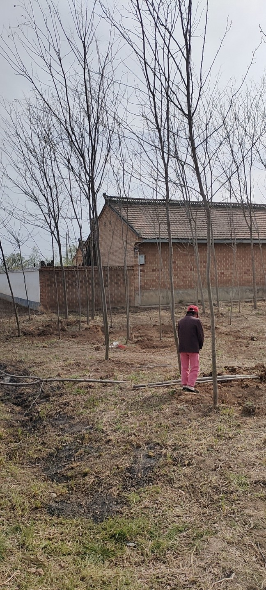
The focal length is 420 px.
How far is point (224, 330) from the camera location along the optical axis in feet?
38.2

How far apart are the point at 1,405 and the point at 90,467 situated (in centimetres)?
259

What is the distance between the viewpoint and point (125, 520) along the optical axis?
10.2 ft

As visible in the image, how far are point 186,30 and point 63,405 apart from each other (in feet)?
16.0

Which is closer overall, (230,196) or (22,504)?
(22,504)

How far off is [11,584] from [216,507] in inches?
59.3

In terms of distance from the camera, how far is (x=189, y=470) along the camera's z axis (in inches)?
146

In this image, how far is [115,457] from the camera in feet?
13.6

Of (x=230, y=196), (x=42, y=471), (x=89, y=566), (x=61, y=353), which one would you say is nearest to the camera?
(x=89, y=566)

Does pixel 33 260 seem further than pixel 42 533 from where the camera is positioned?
Yes

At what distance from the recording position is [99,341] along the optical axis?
1115 cm

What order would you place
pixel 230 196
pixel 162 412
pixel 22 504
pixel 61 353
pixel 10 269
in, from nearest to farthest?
pixel 22 504 → pixel 162 412 → pixel 61 353 → pixel 230 196 → pixel 10 269

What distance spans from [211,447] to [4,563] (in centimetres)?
209

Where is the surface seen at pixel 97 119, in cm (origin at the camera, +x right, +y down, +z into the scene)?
(-64, -321, 771)

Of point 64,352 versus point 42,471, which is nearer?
point 42,471

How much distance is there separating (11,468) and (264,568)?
251 centimetres

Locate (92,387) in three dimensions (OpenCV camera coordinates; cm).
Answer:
(-60, 140, 637)

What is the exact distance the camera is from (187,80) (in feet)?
15.5

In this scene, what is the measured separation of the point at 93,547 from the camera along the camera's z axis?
2.84 metres

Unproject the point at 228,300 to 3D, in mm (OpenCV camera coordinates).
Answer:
(4692, 252, 20750)

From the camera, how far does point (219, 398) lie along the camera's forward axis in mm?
5387

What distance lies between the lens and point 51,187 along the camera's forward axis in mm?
11766

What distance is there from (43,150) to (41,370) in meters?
6.48
